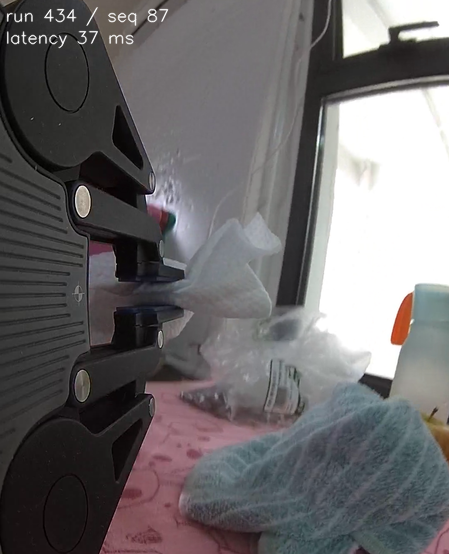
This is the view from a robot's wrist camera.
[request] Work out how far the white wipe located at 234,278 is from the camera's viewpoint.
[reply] around 129 millimeters
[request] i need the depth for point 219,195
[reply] around 633 millimeters
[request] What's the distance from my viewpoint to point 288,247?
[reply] around 615 millimeters
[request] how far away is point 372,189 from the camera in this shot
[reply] around 511 millimeters
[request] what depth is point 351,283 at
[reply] around 521 millimeters
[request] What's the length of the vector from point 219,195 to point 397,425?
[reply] around 581 millimeters
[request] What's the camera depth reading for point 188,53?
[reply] around 904 millimeters
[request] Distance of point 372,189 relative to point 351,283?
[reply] around 179 millimeters
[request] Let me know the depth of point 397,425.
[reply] around 105 millimeters
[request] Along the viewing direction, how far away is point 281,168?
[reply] around 607 millimeters
